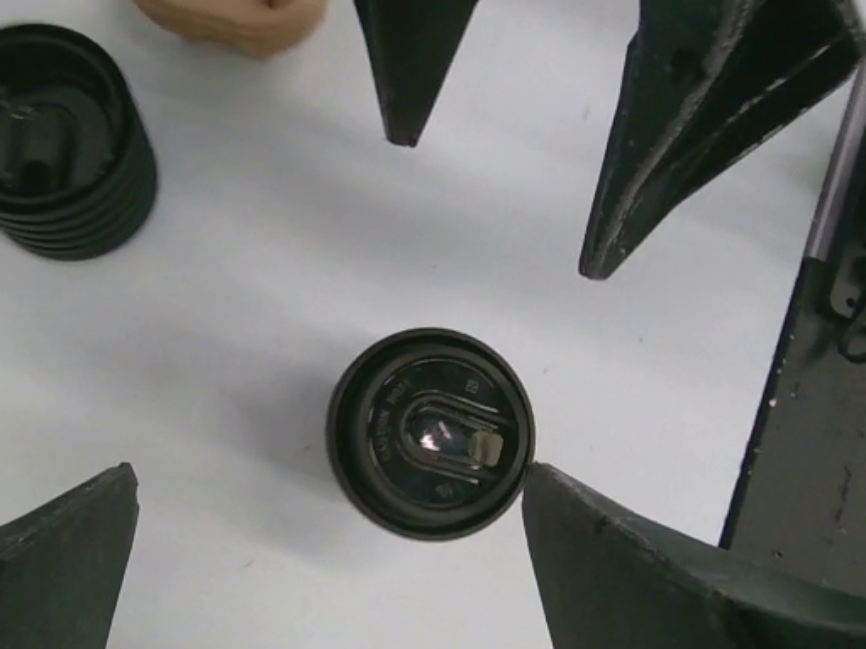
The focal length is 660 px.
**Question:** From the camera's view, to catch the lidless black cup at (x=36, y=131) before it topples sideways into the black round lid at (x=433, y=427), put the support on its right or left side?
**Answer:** right

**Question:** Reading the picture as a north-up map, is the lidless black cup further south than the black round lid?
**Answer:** no

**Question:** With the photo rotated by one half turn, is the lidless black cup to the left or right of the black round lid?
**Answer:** right

